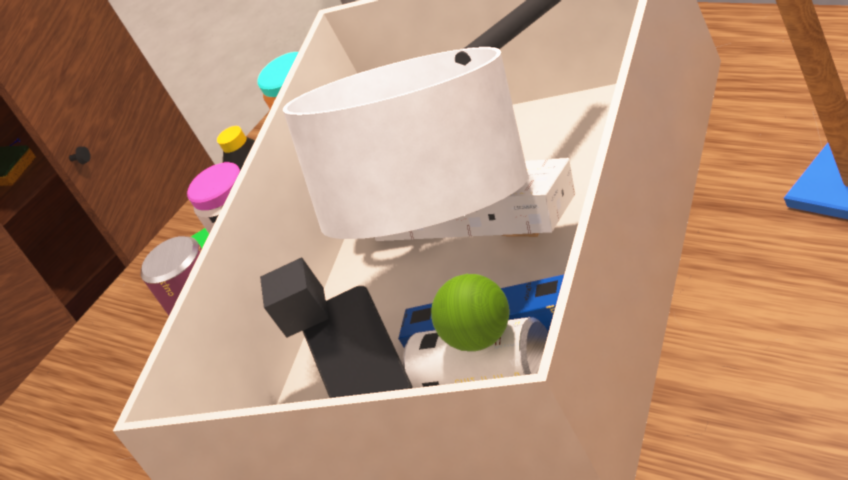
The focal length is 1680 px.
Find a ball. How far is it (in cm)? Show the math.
Pixel: (470, 312)
Endpoints: (443, 340), (497, 285)
Apparent span = √((497 − 443)² + (340 − 285)²) = 77 px
Real span ≈ 6.5 cm
Depth = focal length × real span ÷ apparent span = 1680 × 6.5 ÷ 77 = 141.8 cm
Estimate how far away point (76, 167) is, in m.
2.56
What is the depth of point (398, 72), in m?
1.59
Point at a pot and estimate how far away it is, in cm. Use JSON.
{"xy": [414, 138], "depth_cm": 140.8}
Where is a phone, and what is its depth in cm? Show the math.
Pixel: (355, 348)
Endpoints: (317, 368), (388, 335)
Apparent span = √((388 − 317)² + (368 − 335)²) = 78 px
Real span ≈ 7.1 cm
Depth = focal length × real span ÷ apparent span = 1680 × 7.1 ÷ 78 = 152.9 cm
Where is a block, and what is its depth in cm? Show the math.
Pixel: (294, 297)
Endpoints: (279, 267), (307, 327)
Apparent span = √((307 − 279)² + (327 − 267)²) = 66 px
Real span ≈ 6.1 cm
Depth = focal length × real span ÷ apparent span = 1680 × 6.1 ÷ 66 = 155.3 cm
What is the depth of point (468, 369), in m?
1.46
